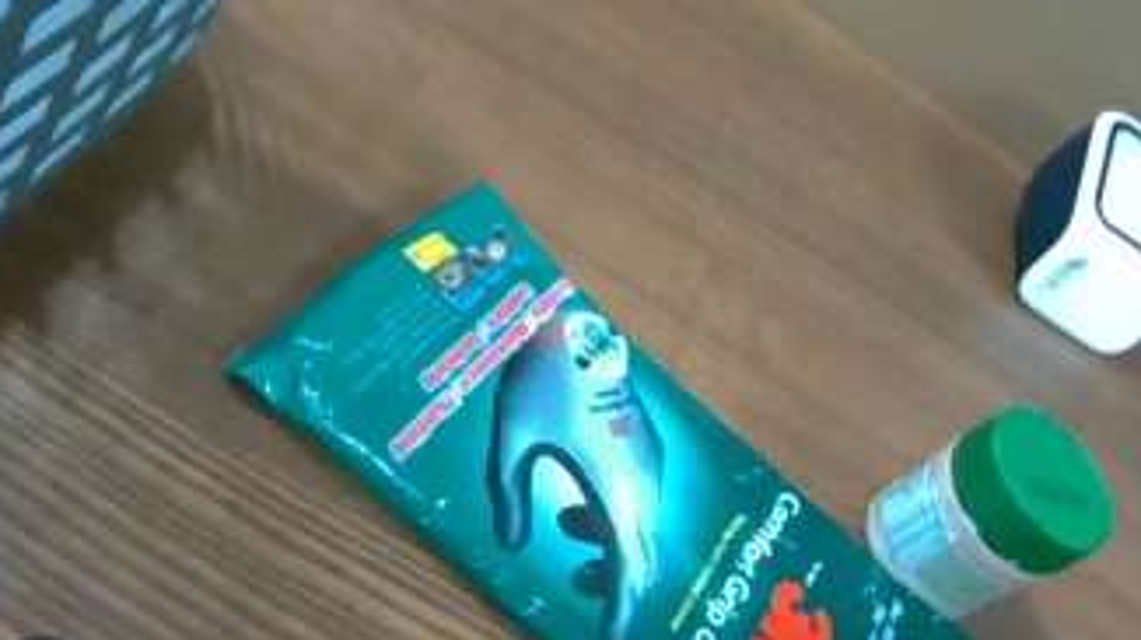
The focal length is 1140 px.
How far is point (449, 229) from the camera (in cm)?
45.0
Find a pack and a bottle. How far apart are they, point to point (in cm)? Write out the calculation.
Pack: at (729, 620), depth ~ 42.1 cm
Bottle: at (995, 515), depth ~ 44.4 cm
Difference in the image plane ~ 11.1 cm
Depth difference = 44.4 - 42.1 = 2.3 cm
Distance = sqrt(difference in the image plane**2 + depth difference**2) = sqrt(11.1**2 + 2.3**2) = 11.3 cm
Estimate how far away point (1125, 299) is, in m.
0.67
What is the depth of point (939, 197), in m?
0.71
